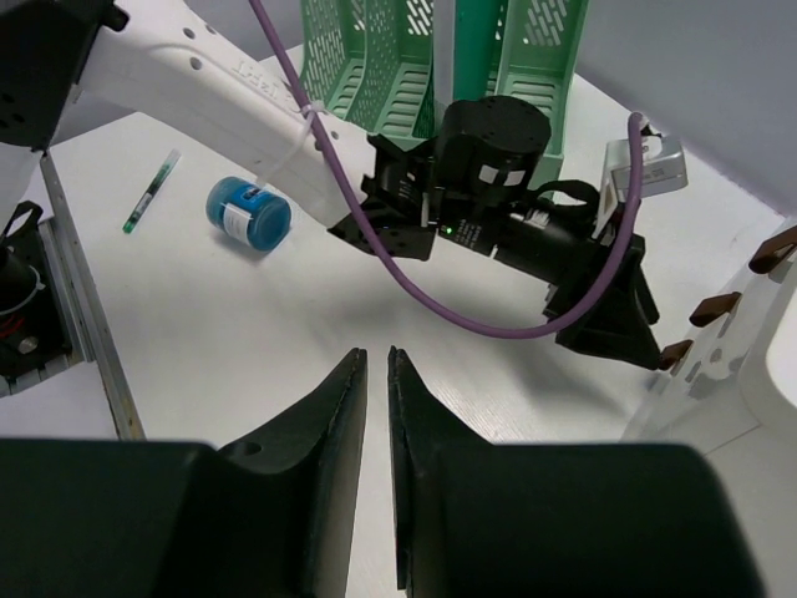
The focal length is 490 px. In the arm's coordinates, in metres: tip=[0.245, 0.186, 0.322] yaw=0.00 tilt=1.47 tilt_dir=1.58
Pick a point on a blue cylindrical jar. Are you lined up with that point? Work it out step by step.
Blue cylindrical jar: pixel (253, 214)
Spot straight below the gripper: (411, 529)
Gap right in the image ≈ -0.165 m
Gap up in the image ≈ 0.298 m
Image right, in the arm's axes = (cos(yaw), sin(yaw)) = (cos(0.00), sin(0.00)) = (1.000, 0.000)
Image up, in the arm's axes = (-sin(yaw), cos(yaw)) = (0.000, 1.000)
Move = gap right * image right + gap up * image up = -0.165 * (1.000, 0.000) + 0.298 * (0.000, 1.000) = (-0.165, 0.298) m
Target = tip + move = (0.245, 0.186) + (-0.165, 0.298) = (0.080, 0.484) m
Distance to move = sqrt((-0.165)^2 + 0.298^2) = 0.341 m
Lined up (within 0.02 m)? 0.341 >= 0.02, so no
